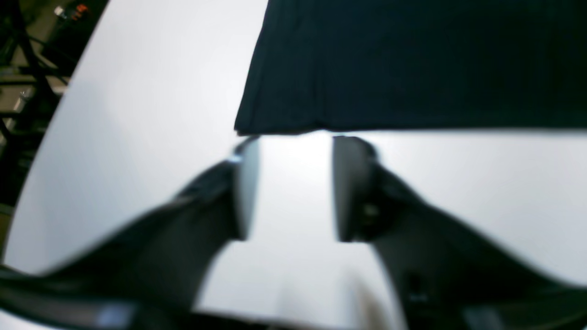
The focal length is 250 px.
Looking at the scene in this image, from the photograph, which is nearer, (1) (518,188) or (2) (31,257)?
(1) (518,188)

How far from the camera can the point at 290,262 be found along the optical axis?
0.176 meters

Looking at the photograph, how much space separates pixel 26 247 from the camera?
239 millimetres

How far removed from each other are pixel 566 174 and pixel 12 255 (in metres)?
0.467

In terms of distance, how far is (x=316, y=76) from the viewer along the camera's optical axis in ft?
0.744

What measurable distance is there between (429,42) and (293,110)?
0.423ft

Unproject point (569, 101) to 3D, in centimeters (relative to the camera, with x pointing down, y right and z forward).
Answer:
(-4.5, 18.6, 16.7)

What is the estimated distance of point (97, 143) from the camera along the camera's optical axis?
26.6cm

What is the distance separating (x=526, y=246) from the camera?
0.477ft

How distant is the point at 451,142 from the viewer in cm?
17.8

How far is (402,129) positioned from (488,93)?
0.067m

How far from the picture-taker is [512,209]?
0.154 meters

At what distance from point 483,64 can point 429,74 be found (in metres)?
0.039

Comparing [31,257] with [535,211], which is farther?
[31,257]

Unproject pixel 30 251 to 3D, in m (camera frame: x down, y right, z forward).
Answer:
(0.082, -0.259, 0.236)

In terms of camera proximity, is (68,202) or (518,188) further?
(68,202)

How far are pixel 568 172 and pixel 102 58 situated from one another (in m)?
0.477

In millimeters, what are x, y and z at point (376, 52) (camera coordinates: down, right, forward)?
(-103, 70, 221)

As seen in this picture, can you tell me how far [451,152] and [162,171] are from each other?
9.55 inches

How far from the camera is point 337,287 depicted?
0.532 feet

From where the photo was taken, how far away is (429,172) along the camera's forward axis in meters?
0.174
